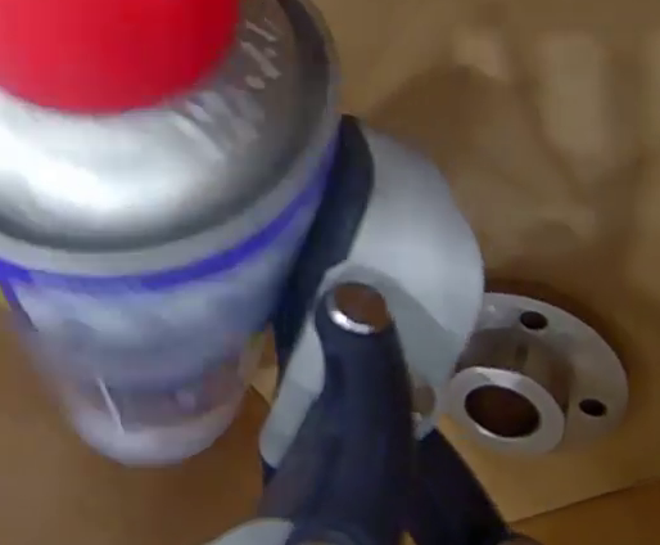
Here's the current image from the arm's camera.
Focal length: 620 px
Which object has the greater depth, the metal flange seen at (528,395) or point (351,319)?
metal flange seen at (528,395)
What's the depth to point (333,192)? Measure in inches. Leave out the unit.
4.0
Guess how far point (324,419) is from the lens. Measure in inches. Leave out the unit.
3.2
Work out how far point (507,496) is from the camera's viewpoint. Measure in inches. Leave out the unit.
9.5
